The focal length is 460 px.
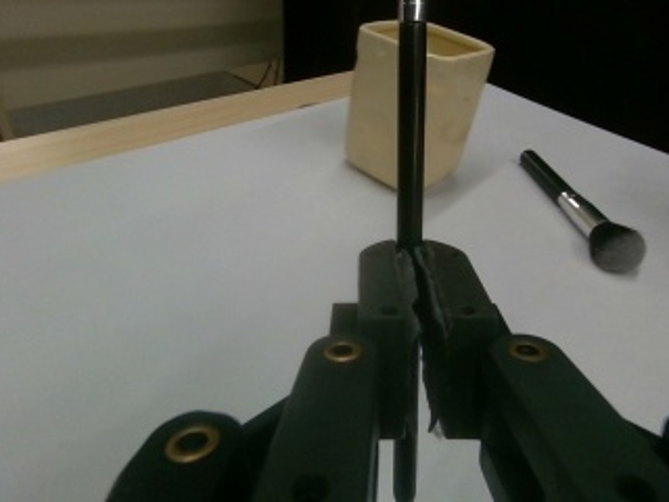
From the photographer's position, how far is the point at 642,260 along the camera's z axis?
329 mm

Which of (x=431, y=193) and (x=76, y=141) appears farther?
(x=76, y=141)

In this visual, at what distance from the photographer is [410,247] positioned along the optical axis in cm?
8.6

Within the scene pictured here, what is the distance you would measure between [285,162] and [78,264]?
0.569 ft

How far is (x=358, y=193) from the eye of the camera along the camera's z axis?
0.35 metres

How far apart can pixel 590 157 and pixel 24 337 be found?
19.85 inches

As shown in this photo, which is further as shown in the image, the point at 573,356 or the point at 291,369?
the point at 573,356

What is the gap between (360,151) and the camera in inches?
14.17

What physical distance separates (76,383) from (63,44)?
4.616ft

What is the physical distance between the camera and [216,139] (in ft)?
1.29

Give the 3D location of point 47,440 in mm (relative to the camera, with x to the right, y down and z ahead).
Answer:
(-112, 74, 184)

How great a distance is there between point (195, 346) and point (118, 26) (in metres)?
1.46

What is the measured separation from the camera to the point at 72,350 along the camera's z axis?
0.712 feet

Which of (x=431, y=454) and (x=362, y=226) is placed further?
(x=362, y=226)

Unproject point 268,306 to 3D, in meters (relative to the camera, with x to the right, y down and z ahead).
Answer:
(-0.035, 0.030, 0.251)

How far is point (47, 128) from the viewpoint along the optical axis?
1387 mm

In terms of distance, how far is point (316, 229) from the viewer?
0.31 m

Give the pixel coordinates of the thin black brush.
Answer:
(408,126)
